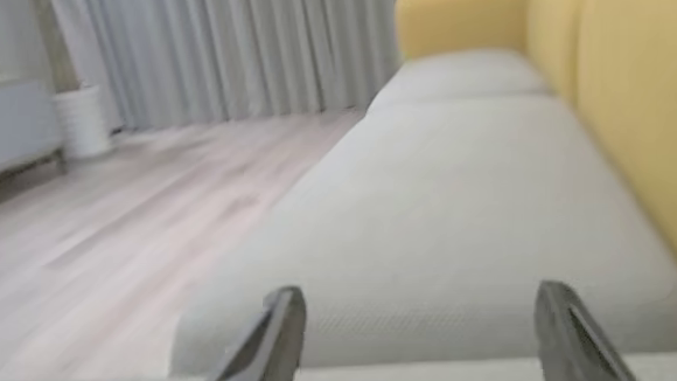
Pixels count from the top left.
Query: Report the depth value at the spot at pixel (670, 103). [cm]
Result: Around 70.9 cm.
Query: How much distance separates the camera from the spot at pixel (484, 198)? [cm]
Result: Roughly 74.3 cm from the viewpoint.
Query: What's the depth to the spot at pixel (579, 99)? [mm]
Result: Its depth is about 1389 mm.
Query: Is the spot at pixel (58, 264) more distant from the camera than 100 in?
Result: No.
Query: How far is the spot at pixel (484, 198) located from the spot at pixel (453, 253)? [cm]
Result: It's about 15.9 cm.
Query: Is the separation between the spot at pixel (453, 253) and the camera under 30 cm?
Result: No.
